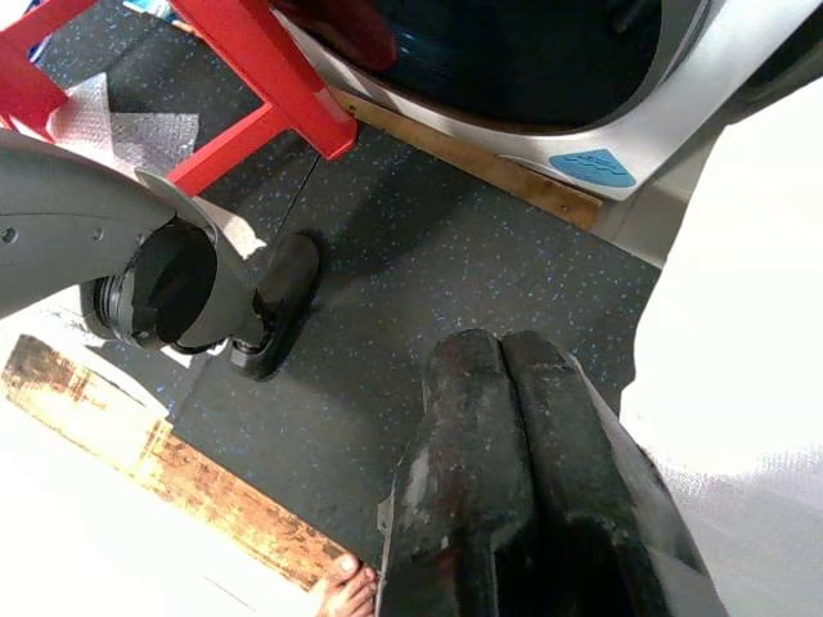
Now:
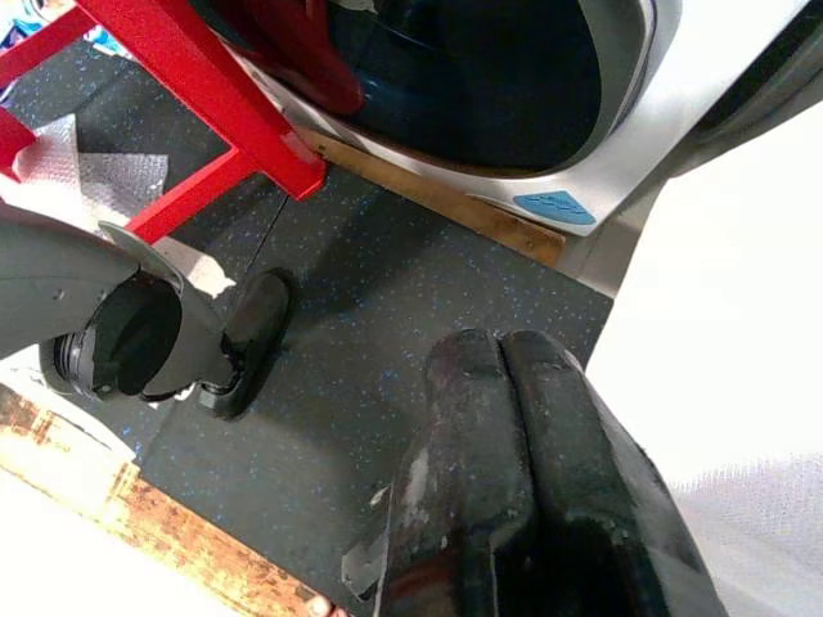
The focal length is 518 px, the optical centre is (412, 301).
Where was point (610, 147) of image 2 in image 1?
[659, 98]
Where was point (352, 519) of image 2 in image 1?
[381, 479]
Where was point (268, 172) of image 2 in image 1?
[300, 130]
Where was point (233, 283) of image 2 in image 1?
[263, 244]
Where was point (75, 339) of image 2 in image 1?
[114, 284]
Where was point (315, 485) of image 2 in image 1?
[344, 445]
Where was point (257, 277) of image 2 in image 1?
[288, 237]
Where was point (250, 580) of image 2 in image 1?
[278, 536]
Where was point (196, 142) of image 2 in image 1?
[225, 101]
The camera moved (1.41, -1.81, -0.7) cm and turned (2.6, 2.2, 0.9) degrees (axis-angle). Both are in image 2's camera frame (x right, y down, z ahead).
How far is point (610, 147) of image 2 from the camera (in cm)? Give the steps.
Same point in image 1: (659, 98)
Lens distortion: small
Corrected for the turn = (659, 98) rotated by (-2.6, -2.2, -0.9) degrees = (628, 124)
Parallax in y = 124 − 147 = -23 px
Pixels from centre = 124 − 301 = -177 px
Depth = (focal length × move down − pixels from centre × move ahead) ÷ parallax = (518 × (-1.81) − (-177) × (-0.7)) ÷ (-23) = (-937.58 − 123.9) ÷ (-23) = -1061.48 ÷ (-23) = 46.2 cm
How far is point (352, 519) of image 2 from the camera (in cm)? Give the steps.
Same point in image 1: (381, 479)
Lens distortion: small
Corrected for the turn = (381, 479) rotated by (-2.6, -2.2, -0.9) degrees = (363, 507)
Parallax in y = 507 − 519 = -12 px
Pixels from centre = 507 − 301 = 206 px
Depth = (focal length × move down − pixels from centre × move ahead) ÷ parallax = (518 × (-1.81) − 206 × (-0.7)) ÷ (-12) = (-937.58 − (-144.2)) ÷ (-12) = -793.38 ÷ (-12) = 66.1 cm
